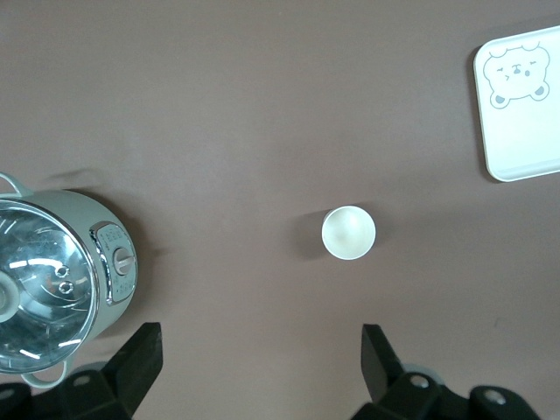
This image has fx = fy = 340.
| the cup distance along gripper axis | 0.404 m |
| the cup side relative to gripper (left/right) | right |
